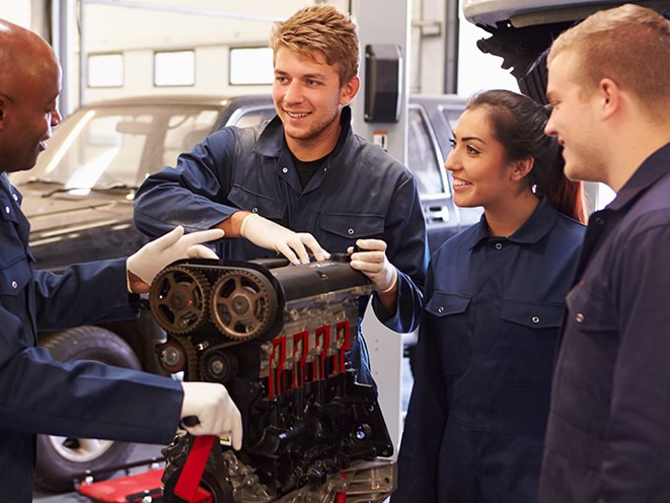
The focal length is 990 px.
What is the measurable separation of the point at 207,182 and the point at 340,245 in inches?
17.9

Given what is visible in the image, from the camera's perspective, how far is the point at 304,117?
2.81 metres

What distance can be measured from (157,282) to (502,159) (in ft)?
3.42

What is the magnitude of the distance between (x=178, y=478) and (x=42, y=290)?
0.72 m

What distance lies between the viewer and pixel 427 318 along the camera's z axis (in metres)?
2.66

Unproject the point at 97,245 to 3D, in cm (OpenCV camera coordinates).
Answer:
(-128, -3, 528)

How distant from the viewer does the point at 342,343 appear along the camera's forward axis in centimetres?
230

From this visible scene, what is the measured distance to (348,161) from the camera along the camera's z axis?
2.92 m

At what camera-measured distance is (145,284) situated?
2.58m

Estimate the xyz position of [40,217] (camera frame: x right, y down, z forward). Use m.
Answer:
(-1.64, -0.19, 5.43)

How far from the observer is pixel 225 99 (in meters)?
6.16

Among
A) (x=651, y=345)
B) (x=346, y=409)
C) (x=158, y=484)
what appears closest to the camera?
(x=651, y=345)

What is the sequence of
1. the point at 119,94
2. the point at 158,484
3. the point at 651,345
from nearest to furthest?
the point at 651,345, the point at 158,484, the point at 119,94

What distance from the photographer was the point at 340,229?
113 inches

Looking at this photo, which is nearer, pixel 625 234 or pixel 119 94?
pixel 625 234

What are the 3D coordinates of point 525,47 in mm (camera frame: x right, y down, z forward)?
(616, -661, 3210)

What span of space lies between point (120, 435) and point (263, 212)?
3.34 ft

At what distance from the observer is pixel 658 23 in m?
1.87

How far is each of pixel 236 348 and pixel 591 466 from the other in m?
0.73

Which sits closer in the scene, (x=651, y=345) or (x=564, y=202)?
(x=651, y=345)

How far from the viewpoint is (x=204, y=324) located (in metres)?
2.01

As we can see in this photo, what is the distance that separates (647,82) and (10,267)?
1.37m

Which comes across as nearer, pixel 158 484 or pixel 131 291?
pixel 131 291
